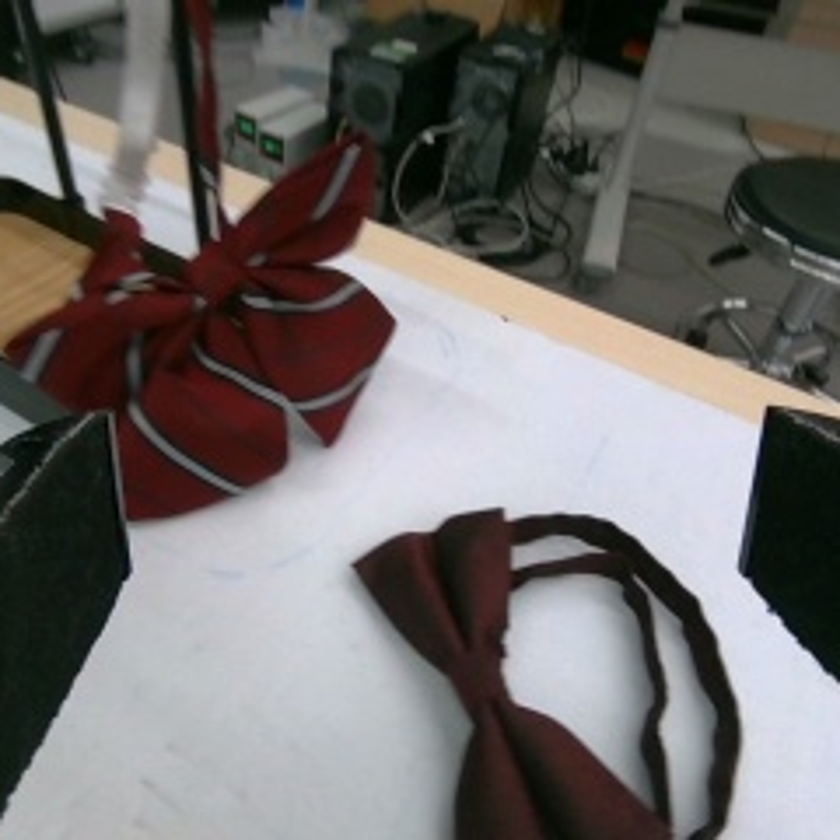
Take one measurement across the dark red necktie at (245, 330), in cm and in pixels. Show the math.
Real size ≈ 12.2 cm
Opposite edges: (49, 391), (370, 293)
Apparent size = √((370 - 49)² + (391 - 293)²) = 336 px
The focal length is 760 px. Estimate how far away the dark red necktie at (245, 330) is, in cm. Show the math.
Depth = focal length × real size / apparent size = 760 × 12.2 / 336 = 27.6 cm
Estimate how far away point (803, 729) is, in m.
0.24
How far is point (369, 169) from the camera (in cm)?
24.2
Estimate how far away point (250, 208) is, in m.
0.24
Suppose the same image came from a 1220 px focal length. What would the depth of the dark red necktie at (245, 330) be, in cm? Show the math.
Depth = focal length × real size / apparent size = 1220 × 12.2 / 336 = 44.3 cm
